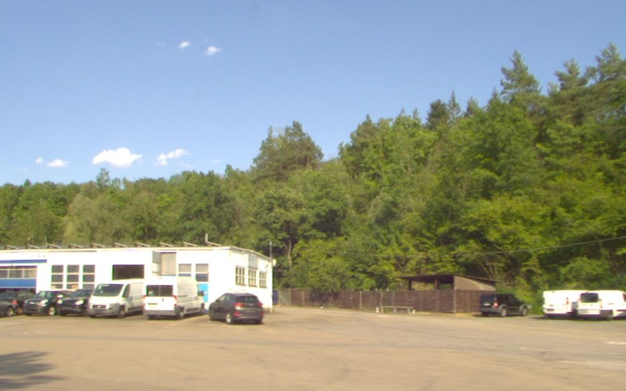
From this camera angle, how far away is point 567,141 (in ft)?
183

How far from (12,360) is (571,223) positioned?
4182 cm

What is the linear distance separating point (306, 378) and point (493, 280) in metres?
47.4

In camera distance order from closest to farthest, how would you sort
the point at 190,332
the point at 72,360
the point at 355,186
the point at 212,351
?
1. the point at 72,360
2. the point at 212,351
3. the point at 190,332
4. the point at 355,186

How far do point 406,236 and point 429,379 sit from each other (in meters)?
49.7

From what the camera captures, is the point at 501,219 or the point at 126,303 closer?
the point at 126,303

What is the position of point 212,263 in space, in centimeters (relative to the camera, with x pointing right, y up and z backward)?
(-670, -437, -3841)

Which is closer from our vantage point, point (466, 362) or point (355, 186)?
point (466, 362)

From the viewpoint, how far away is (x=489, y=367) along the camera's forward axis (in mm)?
15118

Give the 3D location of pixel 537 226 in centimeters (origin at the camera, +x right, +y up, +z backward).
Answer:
(1948, -264, -5055)

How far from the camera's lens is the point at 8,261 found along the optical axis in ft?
135

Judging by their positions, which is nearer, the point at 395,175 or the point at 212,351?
the point at 212,351

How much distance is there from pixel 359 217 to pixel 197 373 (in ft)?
200

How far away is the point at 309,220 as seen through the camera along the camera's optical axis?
72.8m

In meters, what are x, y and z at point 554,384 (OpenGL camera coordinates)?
(5.26, -3.96, -12.32)

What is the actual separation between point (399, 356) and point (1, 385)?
10.9m

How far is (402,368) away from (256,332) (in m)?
12.4

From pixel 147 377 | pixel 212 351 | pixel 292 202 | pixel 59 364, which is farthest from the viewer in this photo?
pixel 292 202

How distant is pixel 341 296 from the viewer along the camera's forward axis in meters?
59.5

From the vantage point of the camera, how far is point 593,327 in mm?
34530

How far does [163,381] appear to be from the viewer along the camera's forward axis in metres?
11.5

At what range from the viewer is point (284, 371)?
13294 millimetres

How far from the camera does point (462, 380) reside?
40.7 ft
